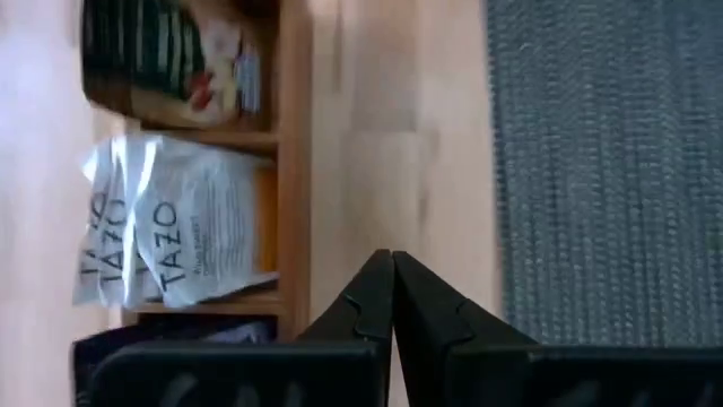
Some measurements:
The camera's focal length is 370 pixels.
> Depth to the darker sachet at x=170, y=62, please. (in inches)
5.6 in
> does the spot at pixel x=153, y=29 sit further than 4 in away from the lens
Yes
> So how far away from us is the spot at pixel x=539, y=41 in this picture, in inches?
8.1 in
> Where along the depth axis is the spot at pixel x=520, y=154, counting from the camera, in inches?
8.0 in
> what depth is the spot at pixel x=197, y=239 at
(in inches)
5.8 in
